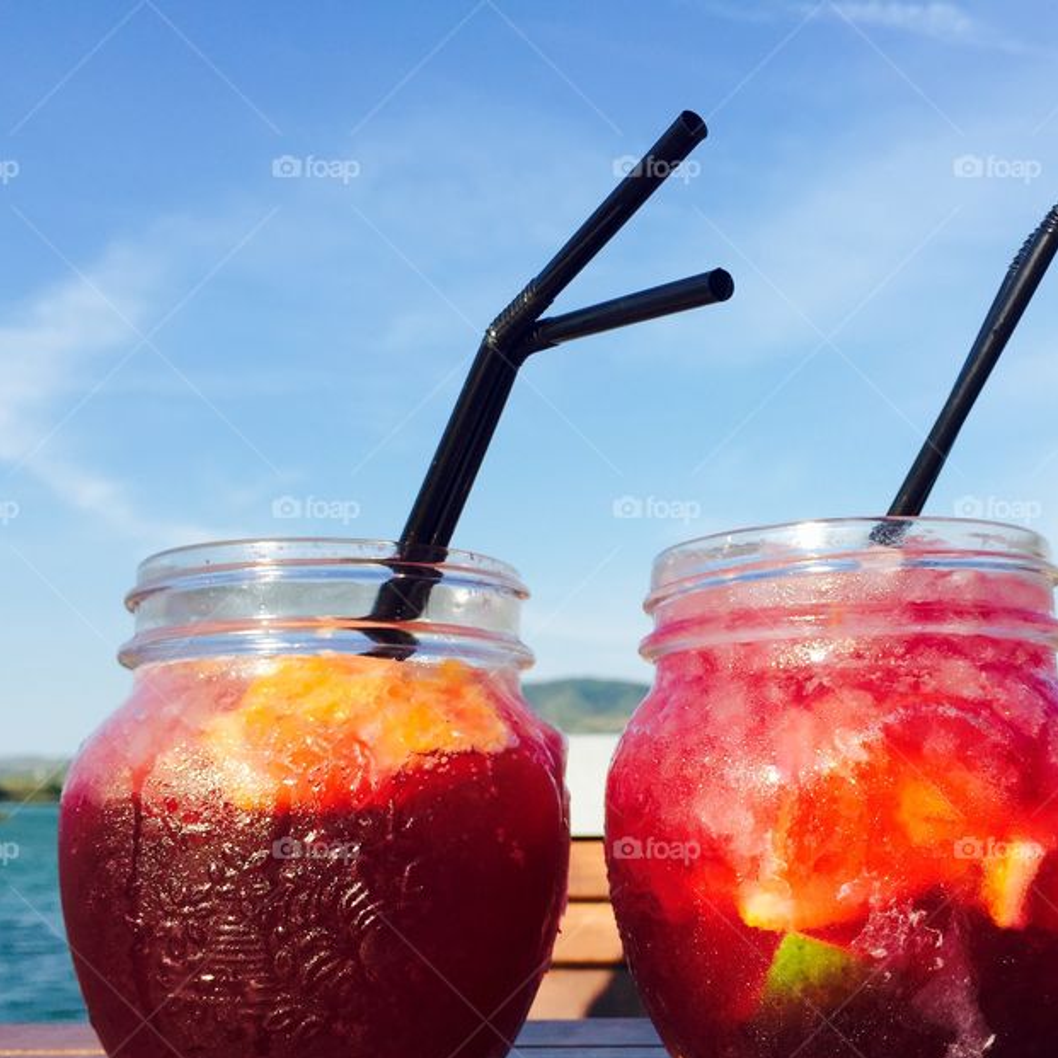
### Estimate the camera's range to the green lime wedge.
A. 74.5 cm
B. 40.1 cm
B. 40.1 cm

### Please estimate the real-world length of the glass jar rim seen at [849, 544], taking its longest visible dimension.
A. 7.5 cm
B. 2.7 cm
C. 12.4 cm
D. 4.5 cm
A. 7.5 cm

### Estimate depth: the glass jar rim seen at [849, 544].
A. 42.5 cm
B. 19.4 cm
A. 42.5 cm

